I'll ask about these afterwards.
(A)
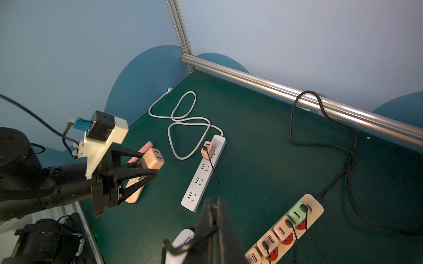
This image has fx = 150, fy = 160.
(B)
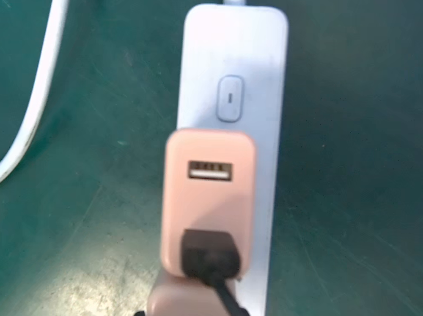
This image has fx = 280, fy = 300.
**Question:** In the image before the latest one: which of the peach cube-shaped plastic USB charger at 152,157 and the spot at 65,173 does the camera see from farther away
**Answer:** The peach cube-shaped plastic USB charger at 152,157

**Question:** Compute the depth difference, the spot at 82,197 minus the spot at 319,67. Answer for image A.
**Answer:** -211 mm

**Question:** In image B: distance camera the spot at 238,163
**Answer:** 81 mm

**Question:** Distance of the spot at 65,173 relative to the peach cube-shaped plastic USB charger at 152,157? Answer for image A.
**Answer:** 124 mm

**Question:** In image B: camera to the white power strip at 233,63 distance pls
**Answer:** 124 mm

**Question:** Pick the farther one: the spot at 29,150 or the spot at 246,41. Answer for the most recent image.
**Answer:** The spot at 29,150

